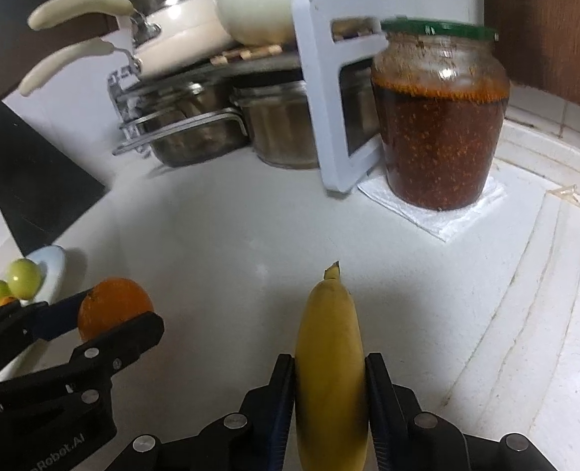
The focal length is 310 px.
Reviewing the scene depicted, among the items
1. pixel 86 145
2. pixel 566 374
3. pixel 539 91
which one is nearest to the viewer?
pixel 566 374

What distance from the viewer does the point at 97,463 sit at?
0.412 feet

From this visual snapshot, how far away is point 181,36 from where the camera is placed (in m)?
0.297

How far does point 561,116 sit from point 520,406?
28.0cm

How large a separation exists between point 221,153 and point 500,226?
0.334m

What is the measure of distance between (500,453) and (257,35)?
1.066ft

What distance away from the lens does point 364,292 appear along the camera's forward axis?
18.5 cm

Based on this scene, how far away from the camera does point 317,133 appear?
21.4 centimetres

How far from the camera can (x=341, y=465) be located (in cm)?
7.4

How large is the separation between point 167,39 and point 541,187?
0.440 meters

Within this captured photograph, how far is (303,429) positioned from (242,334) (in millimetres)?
100

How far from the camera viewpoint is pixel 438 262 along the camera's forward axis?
0.622 feet

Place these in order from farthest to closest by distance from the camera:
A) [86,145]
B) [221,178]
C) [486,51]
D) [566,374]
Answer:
[86,145]
[221,178]
[486,51]
[566,374]

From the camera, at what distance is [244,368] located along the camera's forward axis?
162 millimetres

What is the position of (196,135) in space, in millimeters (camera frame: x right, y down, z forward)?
(-121, -129, 369)

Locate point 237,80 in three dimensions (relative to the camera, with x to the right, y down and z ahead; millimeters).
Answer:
(-57, -158, 283)

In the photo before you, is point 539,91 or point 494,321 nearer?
point 494,321

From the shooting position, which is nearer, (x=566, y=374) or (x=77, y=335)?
(x=566, y=374)

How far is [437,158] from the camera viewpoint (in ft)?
0.631

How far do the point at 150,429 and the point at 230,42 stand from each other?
0.393 meters

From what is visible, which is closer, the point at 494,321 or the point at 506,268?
the point at 494,321

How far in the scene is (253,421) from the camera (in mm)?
73

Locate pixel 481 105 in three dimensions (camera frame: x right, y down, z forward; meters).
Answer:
(0.117, -0.089, 0.157)
